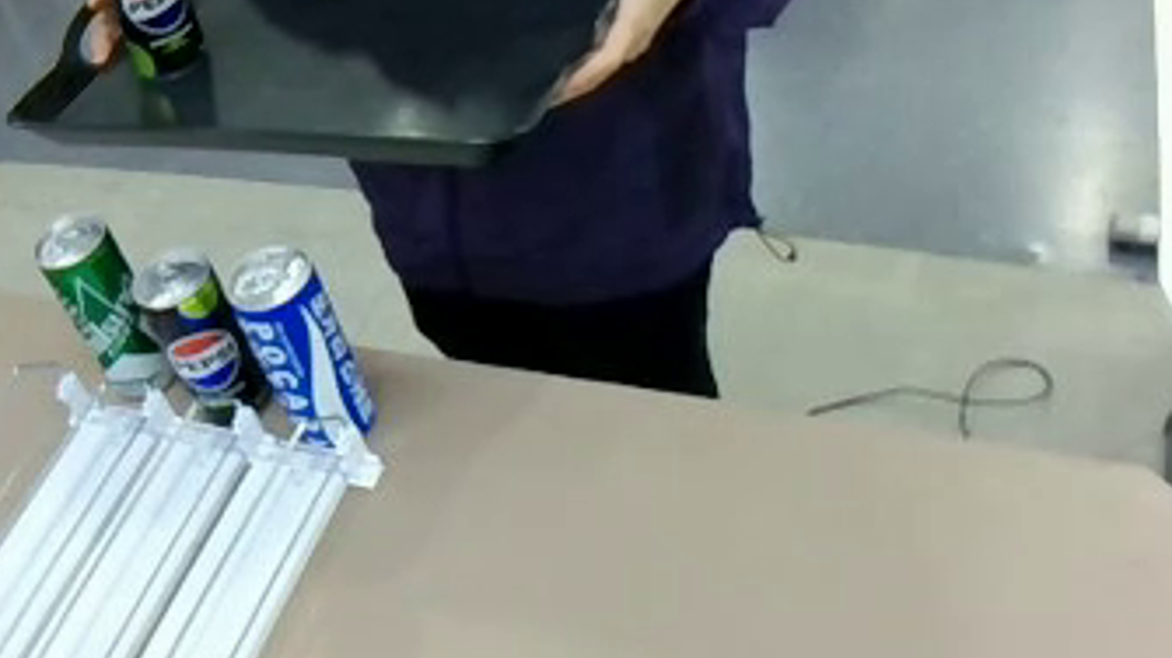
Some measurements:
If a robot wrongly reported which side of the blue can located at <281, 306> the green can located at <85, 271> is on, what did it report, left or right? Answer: Right
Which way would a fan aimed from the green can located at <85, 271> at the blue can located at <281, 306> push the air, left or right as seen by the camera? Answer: Right
